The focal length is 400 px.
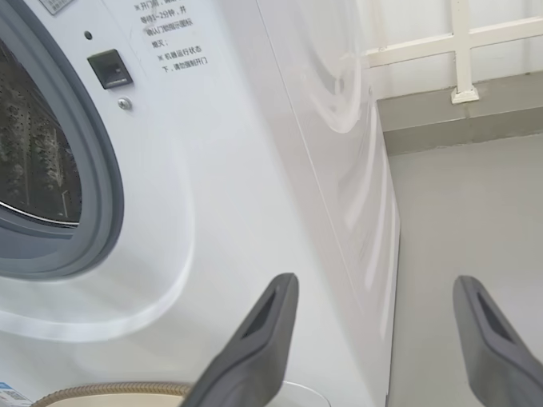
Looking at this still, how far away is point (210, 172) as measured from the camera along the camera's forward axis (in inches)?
11.31

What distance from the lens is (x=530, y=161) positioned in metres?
0.795

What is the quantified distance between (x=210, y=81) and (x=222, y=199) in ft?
0.280

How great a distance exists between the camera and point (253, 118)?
25.5cm

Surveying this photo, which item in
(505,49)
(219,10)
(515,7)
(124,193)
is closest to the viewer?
(219,10)

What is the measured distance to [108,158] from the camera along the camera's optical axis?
13.13 inches

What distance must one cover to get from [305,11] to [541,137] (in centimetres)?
80.0

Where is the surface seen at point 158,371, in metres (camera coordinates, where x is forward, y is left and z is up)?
(0.480, 0.126, -0.192)

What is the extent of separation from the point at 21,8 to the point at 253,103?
15.4 cm

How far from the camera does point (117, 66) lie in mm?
281

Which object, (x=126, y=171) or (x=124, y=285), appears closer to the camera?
(x=126, y=171)

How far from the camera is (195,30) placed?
235mm

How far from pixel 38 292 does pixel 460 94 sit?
967 mm

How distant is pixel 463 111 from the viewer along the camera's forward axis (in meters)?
0.945

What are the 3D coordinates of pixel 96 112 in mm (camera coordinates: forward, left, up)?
(311, 119, 63)

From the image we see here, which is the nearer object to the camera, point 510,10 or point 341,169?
point 341,169

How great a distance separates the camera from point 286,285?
97mm

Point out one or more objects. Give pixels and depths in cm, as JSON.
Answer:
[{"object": "washing machine", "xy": [236, 175], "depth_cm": 28.2}]
